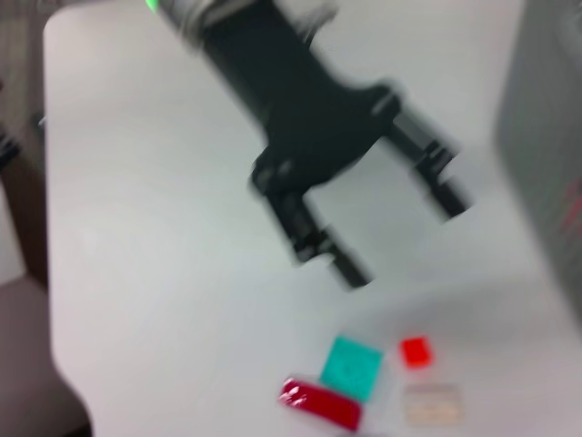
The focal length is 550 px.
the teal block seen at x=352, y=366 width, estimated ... 3.1 cm
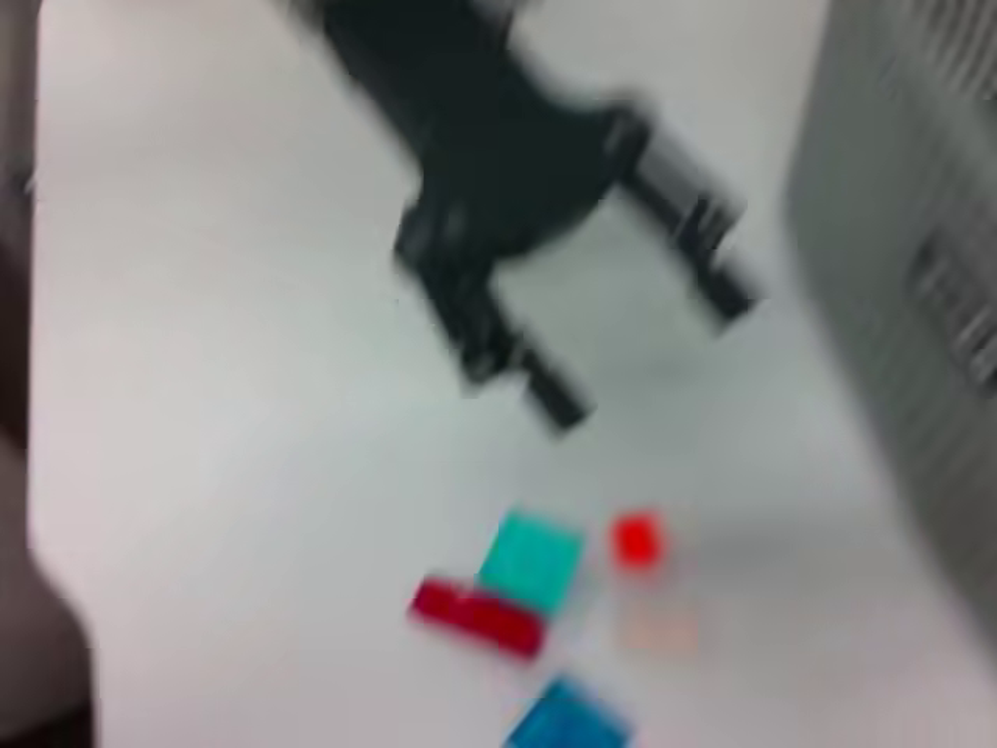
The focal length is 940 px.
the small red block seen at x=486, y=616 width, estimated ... 1.6 cm
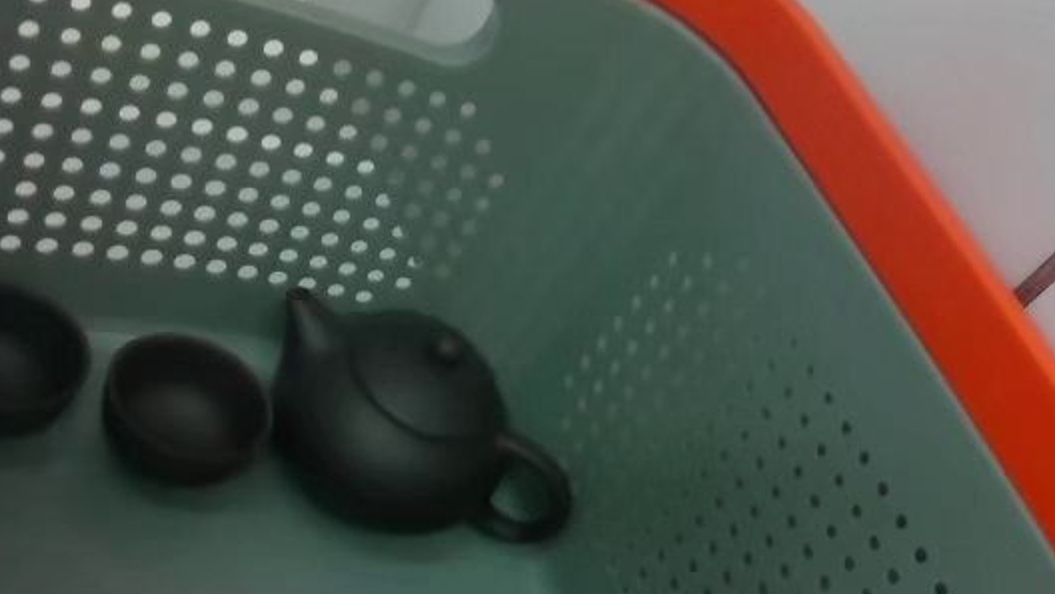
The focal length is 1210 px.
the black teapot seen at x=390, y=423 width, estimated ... 8.8 cm
